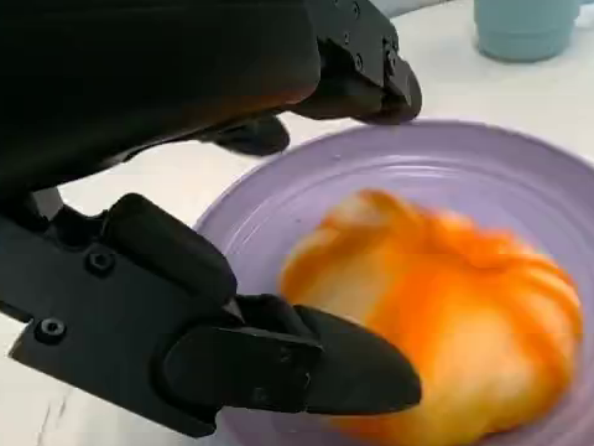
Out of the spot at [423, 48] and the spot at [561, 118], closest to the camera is the spot at [561, 118].
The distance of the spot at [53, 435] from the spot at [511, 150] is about 22.4 centimetres.
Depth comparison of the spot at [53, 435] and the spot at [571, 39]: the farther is the spot at [571, 39].
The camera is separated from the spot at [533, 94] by 28.0 centimetres.
